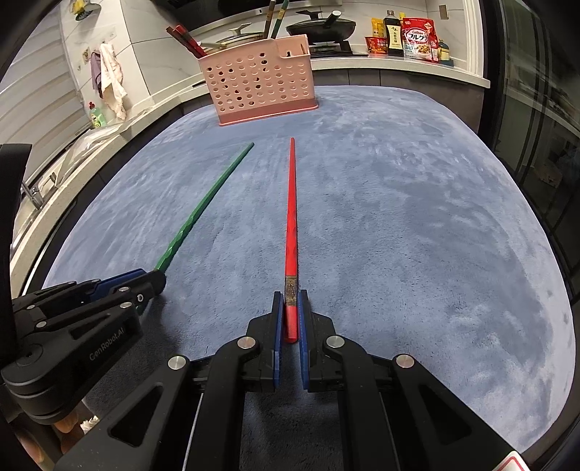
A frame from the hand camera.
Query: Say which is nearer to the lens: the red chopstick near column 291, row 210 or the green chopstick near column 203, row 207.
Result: The closer one is the red chopstick.
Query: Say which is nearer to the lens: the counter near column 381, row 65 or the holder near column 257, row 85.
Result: The closer one is the holder.
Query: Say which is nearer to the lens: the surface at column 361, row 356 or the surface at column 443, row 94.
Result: The closer one is the surface at column 361, row 356.
